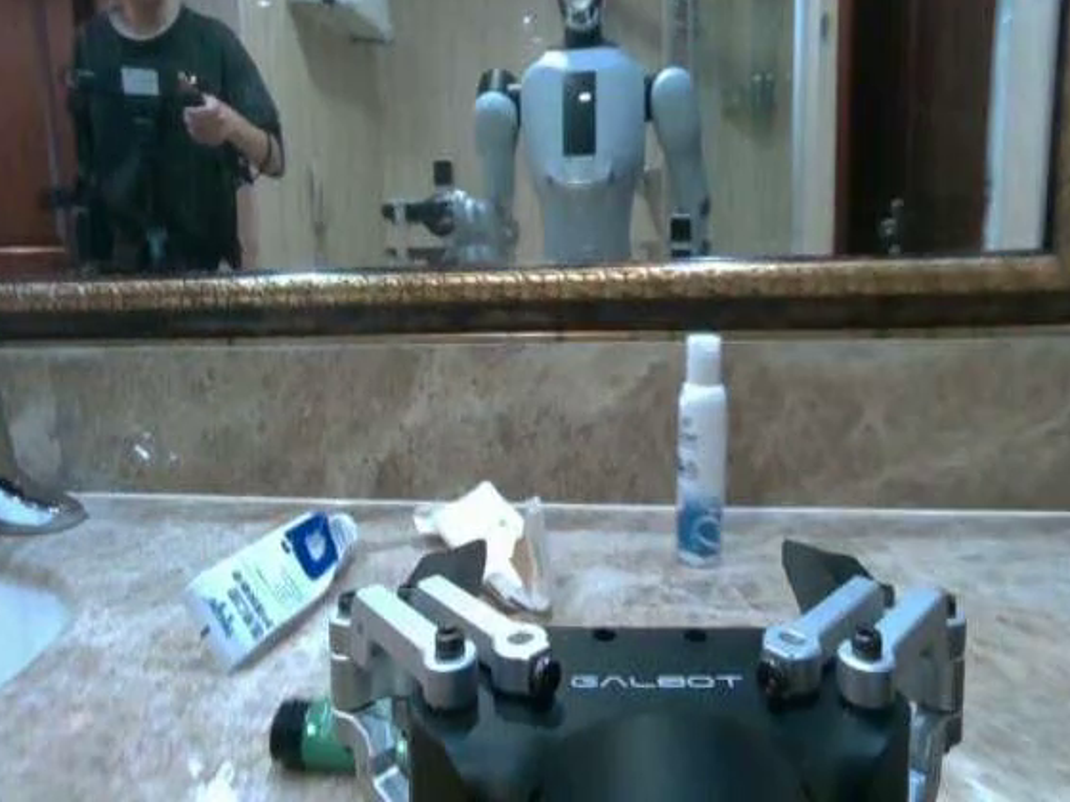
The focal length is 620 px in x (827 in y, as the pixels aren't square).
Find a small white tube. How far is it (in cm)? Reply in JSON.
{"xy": [251, 596], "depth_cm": 42.1}
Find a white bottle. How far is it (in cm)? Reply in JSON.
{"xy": [702, 400], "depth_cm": 49.0}
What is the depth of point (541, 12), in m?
2.64
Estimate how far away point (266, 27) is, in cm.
216.3
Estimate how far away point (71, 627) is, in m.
0.46
